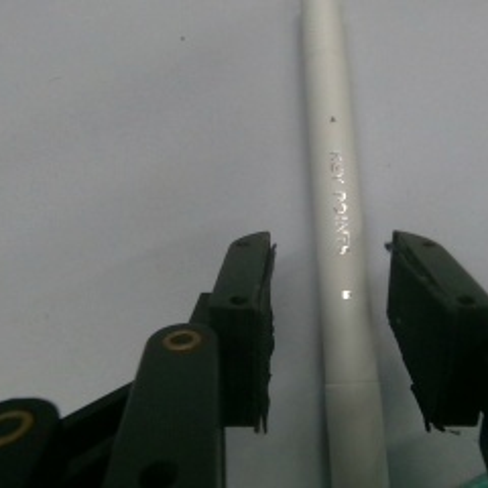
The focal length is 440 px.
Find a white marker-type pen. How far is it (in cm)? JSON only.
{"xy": [354, 411], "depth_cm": 9.9}
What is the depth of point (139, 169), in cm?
13.2
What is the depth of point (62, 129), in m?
0.136
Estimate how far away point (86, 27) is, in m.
0.148
